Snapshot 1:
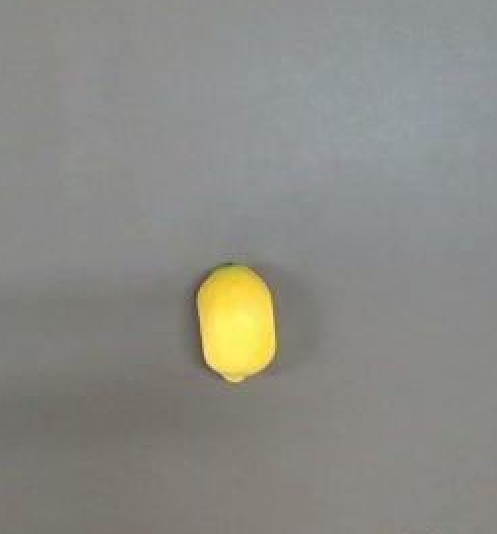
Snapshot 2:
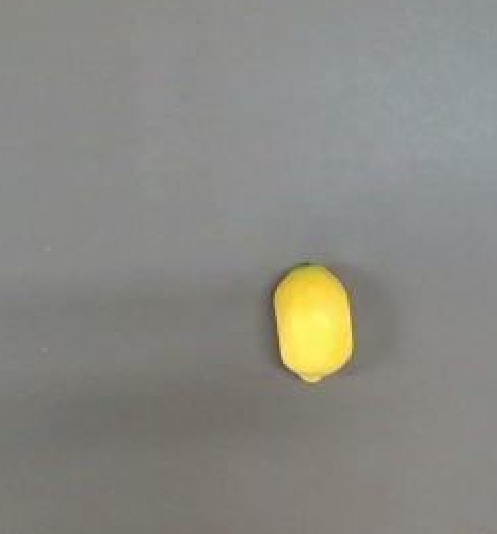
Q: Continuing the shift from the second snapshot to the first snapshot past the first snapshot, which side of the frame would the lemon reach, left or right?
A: Left
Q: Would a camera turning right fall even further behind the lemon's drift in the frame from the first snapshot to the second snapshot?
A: No
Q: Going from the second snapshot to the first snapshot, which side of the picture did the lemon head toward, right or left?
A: Left
